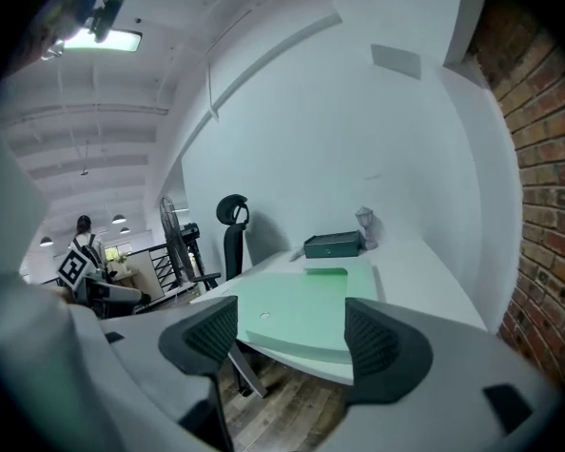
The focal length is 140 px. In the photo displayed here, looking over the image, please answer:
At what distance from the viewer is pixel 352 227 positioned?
2.107ft

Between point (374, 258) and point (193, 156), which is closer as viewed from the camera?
point (374, 258)

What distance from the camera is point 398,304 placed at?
0.229m

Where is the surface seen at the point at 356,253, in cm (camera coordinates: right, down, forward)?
(29.4, 11.2, 52.6)

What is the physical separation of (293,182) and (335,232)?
0.359 meters

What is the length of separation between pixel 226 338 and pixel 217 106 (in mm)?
1621

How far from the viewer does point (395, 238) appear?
0.532 metres

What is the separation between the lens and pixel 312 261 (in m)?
0.621

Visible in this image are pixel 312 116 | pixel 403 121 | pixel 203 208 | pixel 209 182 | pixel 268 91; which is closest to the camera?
pixel 403 121

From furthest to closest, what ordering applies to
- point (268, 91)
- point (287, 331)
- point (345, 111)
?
point (268, 91), point (345, 111), point (287, 331)

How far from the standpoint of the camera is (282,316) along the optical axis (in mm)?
305

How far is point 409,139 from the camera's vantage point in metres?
0.412

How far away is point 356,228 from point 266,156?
2.228 ft

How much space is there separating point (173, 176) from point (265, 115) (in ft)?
7.169

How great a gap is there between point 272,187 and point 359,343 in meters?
0.874

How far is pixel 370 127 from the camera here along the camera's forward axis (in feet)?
1.626

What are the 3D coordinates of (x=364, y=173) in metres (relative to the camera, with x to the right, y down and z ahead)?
(0.367, -0.235, 0.561)

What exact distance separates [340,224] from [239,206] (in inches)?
22.20

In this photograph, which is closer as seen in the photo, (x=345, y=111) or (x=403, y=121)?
(x=403, y=121)

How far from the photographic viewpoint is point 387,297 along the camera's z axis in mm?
261

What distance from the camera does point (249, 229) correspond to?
1078 mm

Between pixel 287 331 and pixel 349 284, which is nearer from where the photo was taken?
pixel 287 331

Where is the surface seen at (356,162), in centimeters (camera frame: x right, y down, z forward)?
(33.4, -29.2, 57.2)
